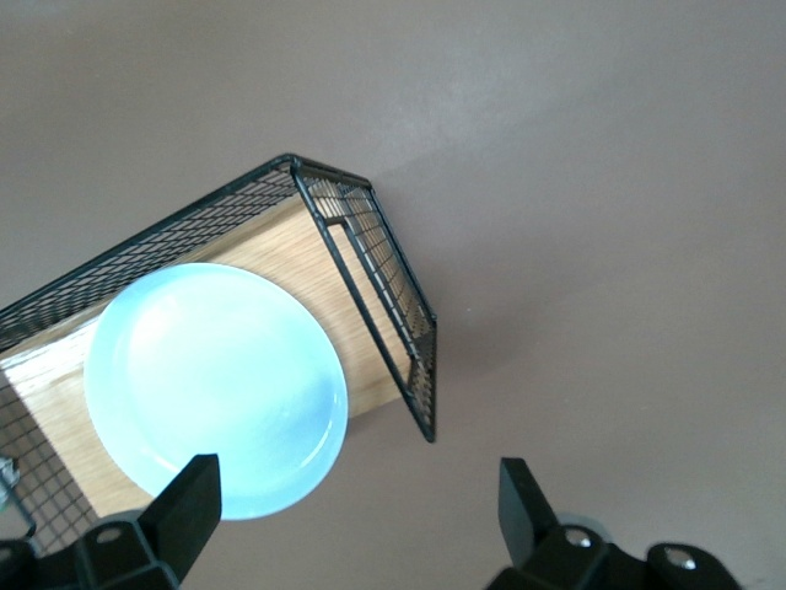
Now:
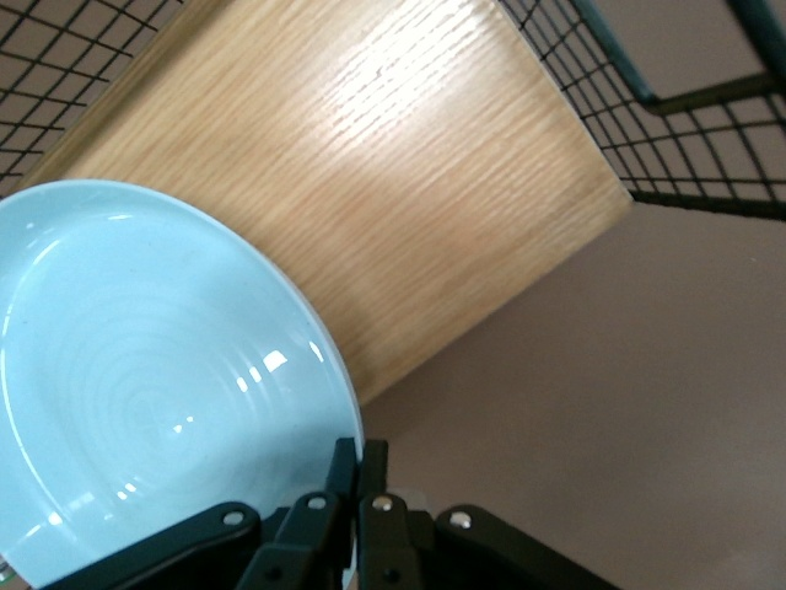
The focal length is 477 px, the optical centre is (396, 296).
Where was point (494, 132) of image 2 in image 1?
[364, 331]
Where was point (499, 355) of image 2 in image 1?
[388, 426]
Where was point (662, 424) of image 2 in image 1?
[491, 497]
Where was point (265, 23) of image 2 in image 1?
[261, 254]
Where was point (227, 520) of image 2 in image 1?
on the gripper
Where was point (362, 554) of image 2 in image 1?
on the gripper
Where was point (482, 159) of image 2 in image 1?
[355, 342]
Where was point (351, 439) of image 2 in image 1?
on the gripper
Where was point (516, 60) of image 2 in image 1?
[380, 301]
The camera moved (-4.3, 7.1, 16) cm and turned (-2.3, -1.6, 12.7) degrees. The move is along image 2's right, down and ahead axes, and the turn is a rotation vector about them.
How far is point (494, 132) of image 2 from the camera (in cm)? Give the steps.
Match in image 1: (364, 331)
Lens distortion: small
Corrected for the turn = (364, 331) rotated by (2.3, 1.6, -12.7) degrees = (384, 317)
Disparity in y = 317 - 132 = 185 px
Pixels from centre = 317 - 296 = 21 px
Depth = (focal length * move down - pixels from centre * move ahead) / disparity = (477 * 7.1 - 21 * 16) / 185 = (3386.7 - 336) / 185 = 3050.7 / 185 = 16.5 cm
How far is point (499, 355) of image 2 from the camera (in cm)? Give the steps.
Match in image 1: (388, 426)
Lens distortion: small
Corrected for the turn = (388, 426) rotated by (2.3, 1.6, -12.7) degrees = (428, 403)
Disparity in x = 428 - 499 = -71 px
Pixels from centre = 428 - 396 = 32 px
Depth = (focal length * move right - pixels from centre * move ahead) / disparity = (477 * (-4.3) - 32 * 16) / (-71) = (-2051.1 - 512) / (-71) = -2563.1 / (-71) = 36.1 cm
